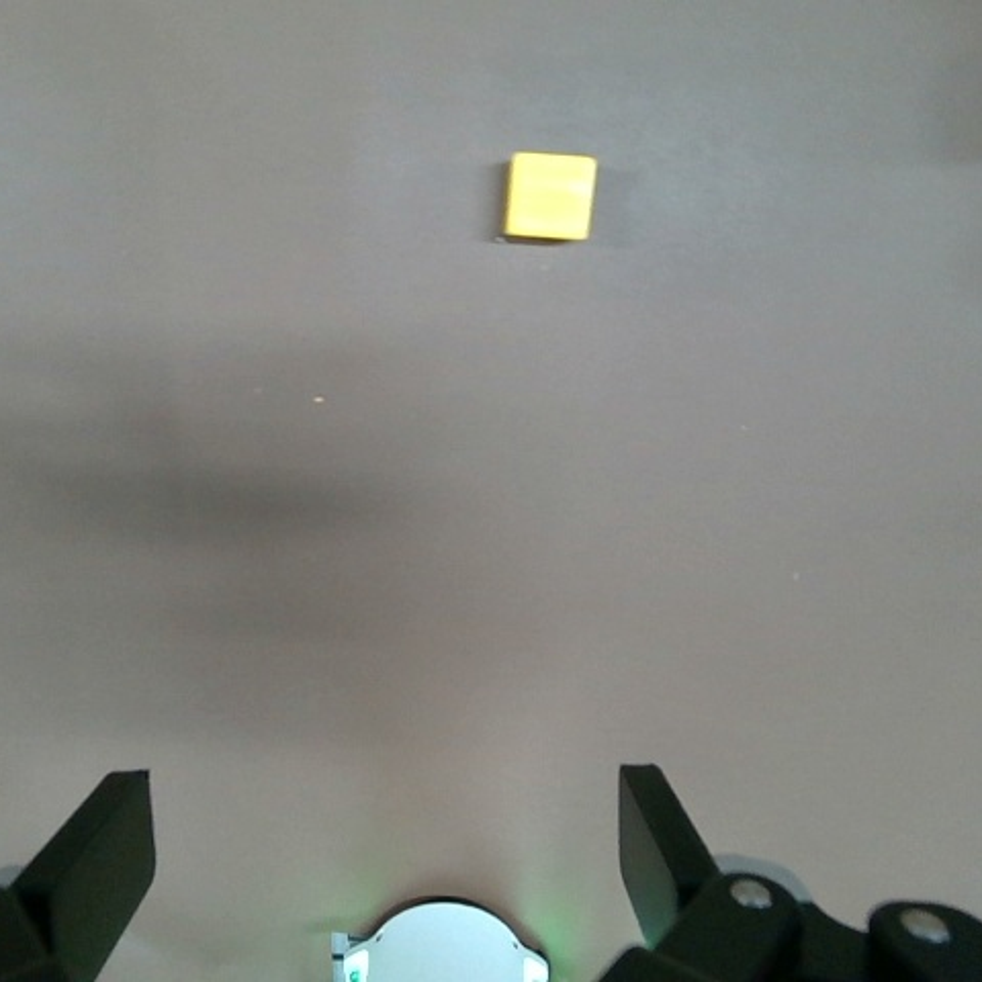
lateral correction for the yellow block (centimeters; positive means right):
8.4
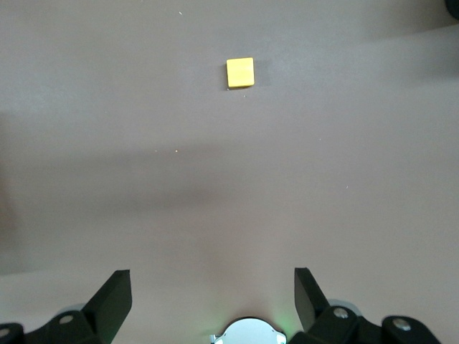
lateral correction for the yellow block (centimeters; count right as positive):
3.1
